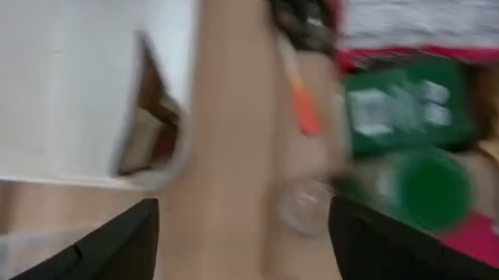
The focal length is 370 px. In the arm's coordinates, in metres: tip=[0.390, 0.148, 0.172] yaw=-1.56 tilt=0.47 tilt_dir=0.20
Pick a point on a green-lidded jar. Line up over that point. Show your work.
Green-lidded jar: at (431, 183)
Where the gripper would land: (248, 199)
Gap right in the image ≈ 0.090 m
Gap up in the image ≈ 0.010 m
Image right, in the arm's axes = (cos(yaw), sin(yaw)) = (cos(-1.56), sin(-1.56)) = (0.011, -1.000)
Image up, in the arm's axes = (-sin(yaw), cos(yaw)) = (1.000, 0.011)
Move = gap right × image right + gap up × image up = 0.090 × (0.011, -1.000) + 0.010 × (1.000, 0.011) = (0.011, -0.090) m
New position = tip + move = (0.390, 0.148) + (0.011, -0.090) = (0.401, 0.058) m
Length of the move = √(0.011² + (-0.090)²) = 0.091 m
Lined up before the move (within 0.02 m)? 0.091 ≥ 0.02, so no
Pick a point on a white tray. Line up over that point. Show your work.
White tray: at (61, 66)
Where the gripper would land: (248, 199)
Gap right in the image ≈ -0.156 m
Gap up in the image ≈ 0.113 m
Image right, in the arm's axes = (cos(yaw), sin(yaw)) = (cos(-1.56), sin(-1.56)) = (0.011, -1.000)
Image up, in the arm's axes = (-sin(yaw), cos(yaw)) = (1.000, 0.011)
Move = gap right × image right + gap up × image up = -0.156 × (0.011, -1.000) + 0.113 × (1.000, 0.011) = (0.111, 0.157) m
New position = tip + move = (0.390, 0.148) + (0.111, 0.157) = (0.501, 0.305) m
Length of the move = √(0.111² + 0.157²) = 0.192 m
Lined up before the move (within 0.02 m)? 0.192 ≥ 0.02, so no
